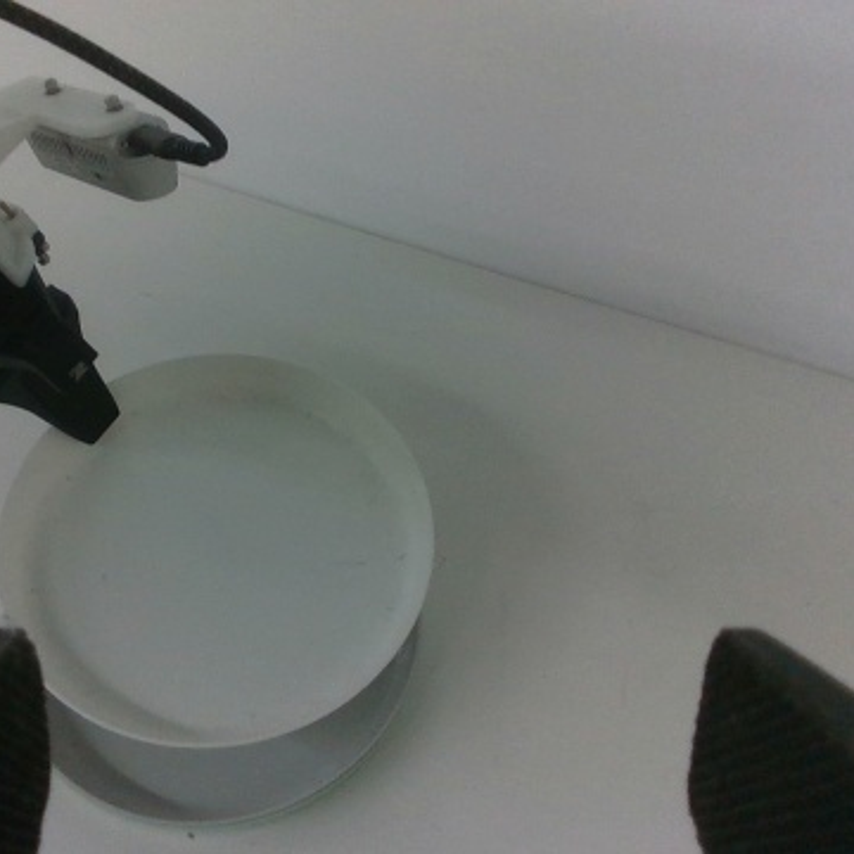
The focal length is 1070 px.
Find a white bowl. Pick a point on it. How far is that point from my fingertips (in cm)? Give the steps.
Where the fingertips would meet: pixel (373, 710), depth ≈ 11.9 cm
White bowl: pixel (221, 546), depth ≈ 51.8 cm
Forward = object depth − fingertip depth = 51.8 − 11.9 = 39.9 cm
Right of the fingertips ≈ -5.1 cm
Down from the fingertips ≈ 2.7 cm
Total distance = √(forward² + right² + down²) = √(39.9² + (-5.1)² + 2.7²) = 40.3 cm
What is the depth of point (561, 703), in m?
0.489
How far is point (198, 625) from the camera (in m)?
0.502
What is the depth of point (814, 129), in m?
0.528
